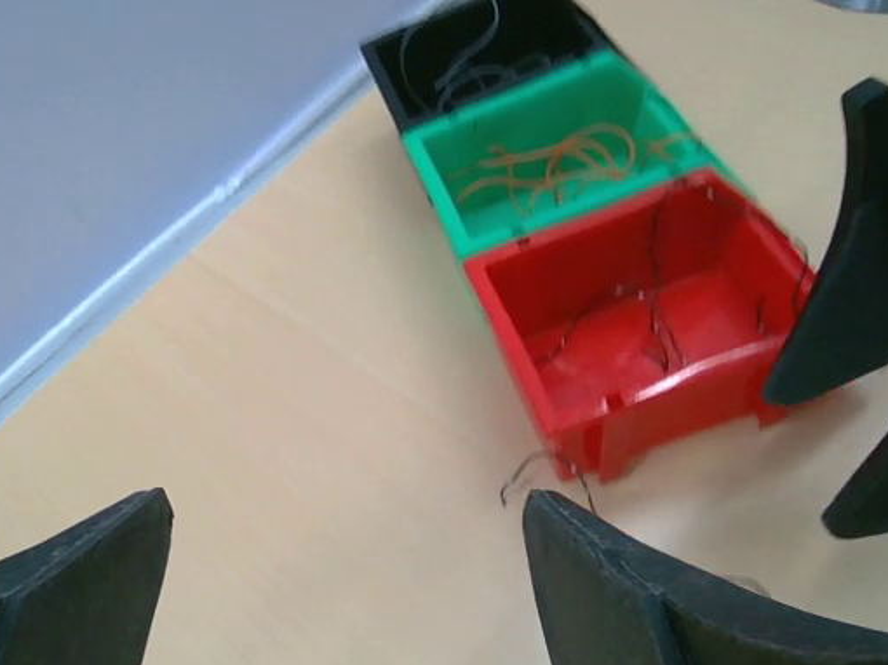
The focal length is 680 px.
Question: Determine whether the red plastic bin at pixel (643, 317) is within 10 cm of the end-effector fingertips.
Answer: No.

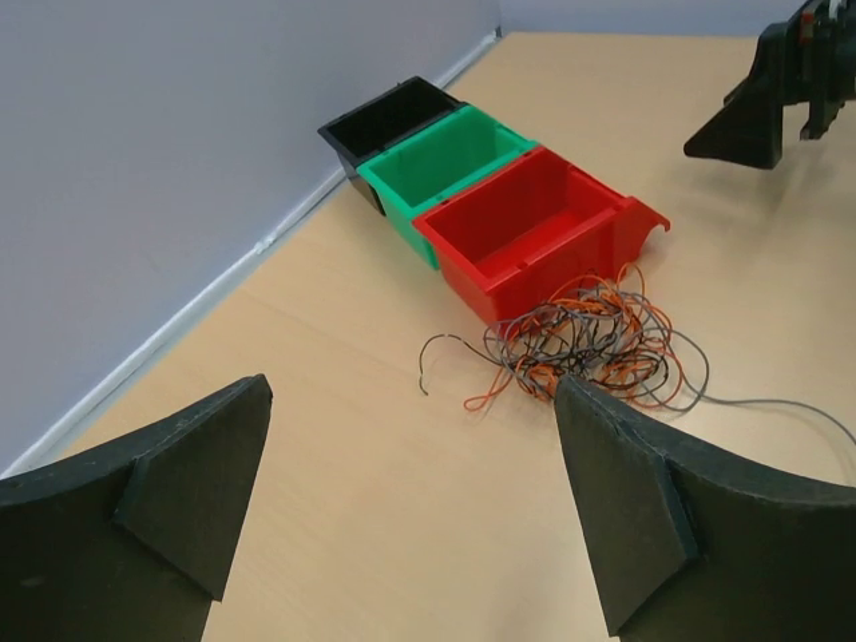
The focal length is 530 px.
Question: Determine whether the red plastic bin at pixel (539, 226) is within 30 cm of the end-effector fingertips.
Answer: No.

